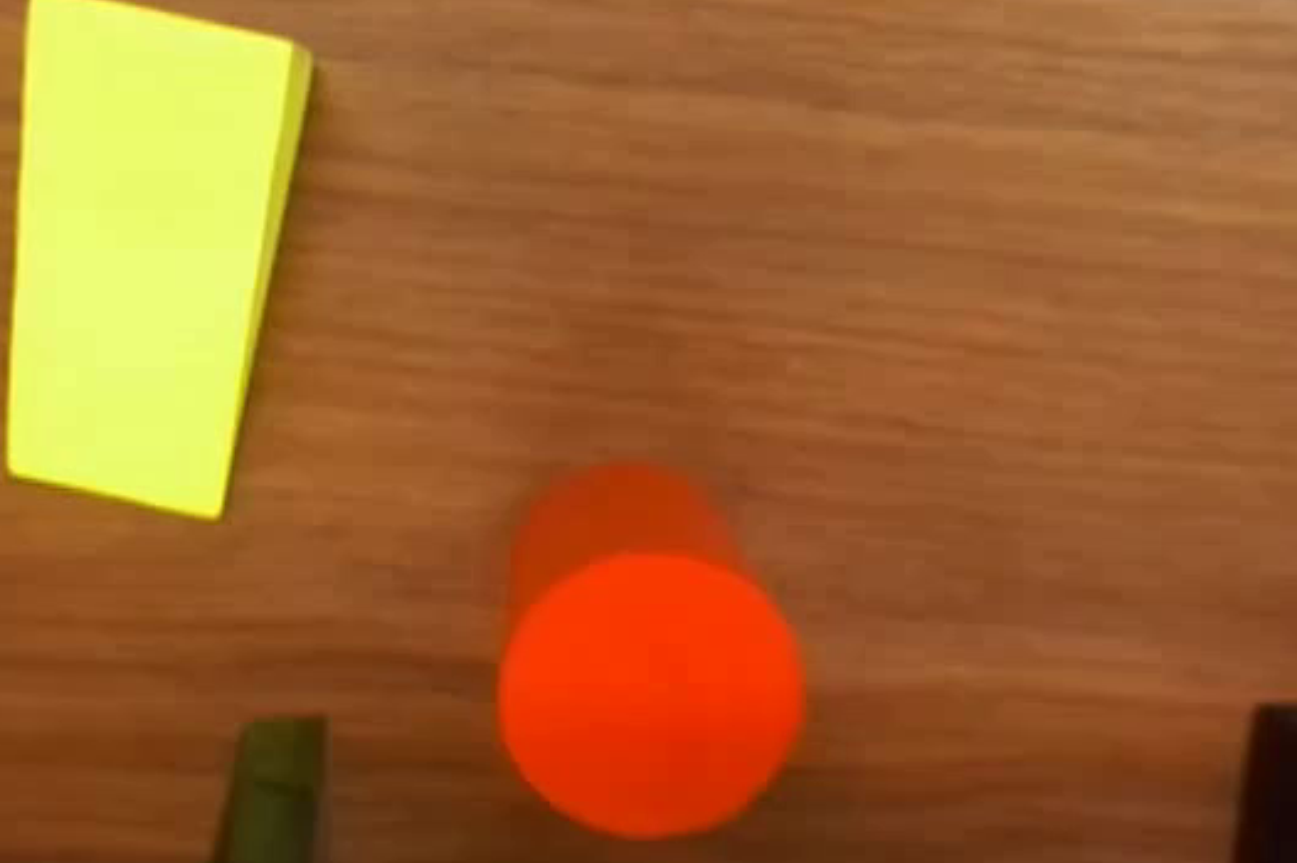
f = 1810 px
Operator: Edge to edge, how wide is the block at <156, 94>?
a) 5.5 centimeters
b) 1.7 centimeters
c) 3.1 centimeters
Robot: c
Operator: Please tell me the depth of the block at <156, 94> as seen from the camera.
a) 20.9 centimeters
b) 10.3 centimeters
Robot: a
